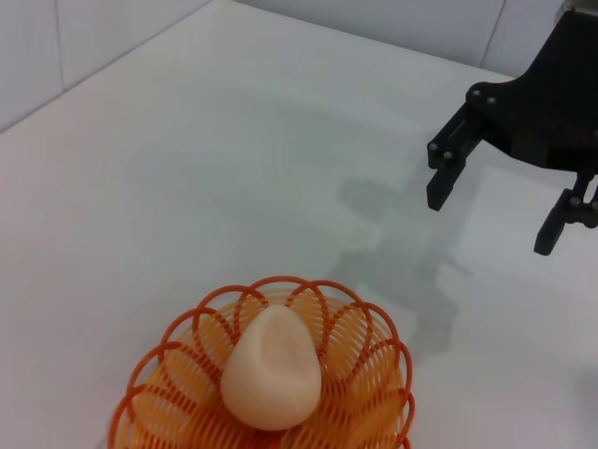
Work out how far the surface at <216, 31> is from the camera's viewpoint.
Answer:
approximately 756 millimetres
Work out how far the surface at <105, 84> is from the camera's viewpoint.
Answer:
approximately 597 millimetres
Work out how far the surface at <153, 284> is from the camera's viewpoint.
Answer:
approximately 390 millimetres
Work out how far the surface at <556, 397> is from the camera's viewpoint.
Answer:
approximately 369 millimetres
